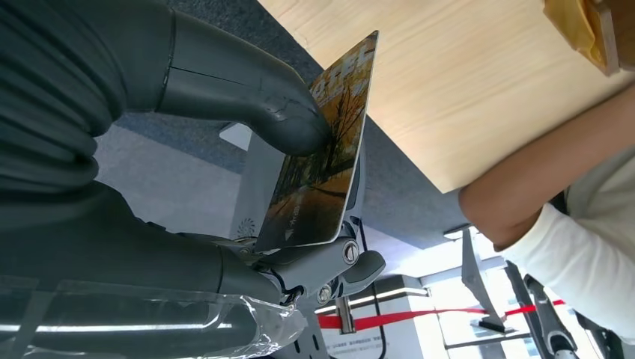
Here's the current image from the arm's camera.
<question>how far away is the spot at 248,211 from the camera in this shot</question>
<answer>It's 126.7 centimetres away.</answer>
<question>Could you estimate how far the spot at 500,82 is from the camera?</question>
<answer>It's roughly 34.0 centimetres from the lens.</answer>
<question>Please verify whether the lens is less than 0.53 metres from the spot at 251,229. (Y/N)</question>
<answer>N</answer>
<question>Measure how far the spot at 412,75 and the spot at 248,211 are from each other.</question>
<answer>I'd say 104.0 centimetres.</answer>
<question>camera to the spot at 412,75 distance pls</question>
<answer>The spot at 412,75 sits about 31.5 centimetres away.</answer>
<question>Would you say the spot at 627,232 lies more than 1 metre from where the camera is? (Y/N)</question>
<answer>N</answer>
